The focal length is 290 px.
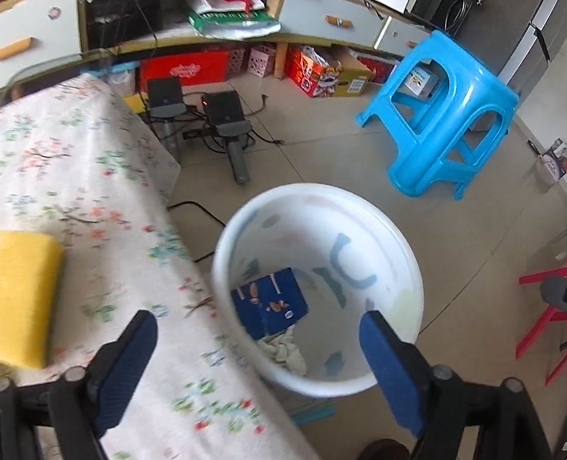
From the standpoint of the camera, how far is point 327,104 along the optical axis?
961mm

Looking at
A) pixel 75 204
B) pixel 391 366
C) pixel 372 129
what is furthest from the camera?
pixel 372 129

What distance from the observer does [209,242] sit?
1.803 feet

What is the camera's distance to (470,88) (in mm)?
565

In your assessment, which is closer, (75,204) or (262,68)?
(75,204)

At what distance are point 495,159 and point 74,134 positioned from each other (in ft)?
6.17

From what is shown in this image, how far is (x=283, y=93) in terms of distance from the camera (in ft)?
3.01

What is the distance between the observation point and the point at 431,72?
1.27 meters

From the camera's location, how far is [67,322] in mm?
137

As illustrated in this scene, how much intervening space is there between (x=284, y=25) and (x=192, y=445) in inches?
37.94

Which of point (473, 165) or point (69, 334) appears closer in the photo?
point (69, 334)

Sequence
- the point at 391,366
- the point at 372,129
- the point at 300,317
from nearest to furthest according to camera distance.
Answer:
the point at 391,366, the point at 300,317, the point at 372,129

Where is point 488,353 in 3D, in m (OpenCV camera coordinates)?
(0.605, 0.345, 0.614)

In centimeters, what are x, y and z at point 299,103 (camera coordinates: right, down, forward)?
(6.2, -43.2, 91.3)

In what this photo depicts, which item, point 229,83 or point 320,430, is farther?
point 229,83

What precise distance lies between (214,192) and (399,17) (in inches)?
40.55

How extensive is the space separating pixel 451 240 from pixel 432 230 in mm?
86

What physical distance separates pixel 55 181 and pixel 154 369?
173 mm

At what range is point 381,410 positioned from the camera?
0.47 m

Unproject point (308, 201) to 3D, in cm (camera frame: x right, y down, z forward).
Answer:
(2.5, -2.8, 28.0)

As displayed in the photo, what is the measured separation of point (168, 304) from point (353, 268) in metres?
0.23

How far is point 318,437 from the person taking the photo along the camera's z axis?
0.41m

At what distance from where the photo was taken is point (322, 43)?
0.85 metres
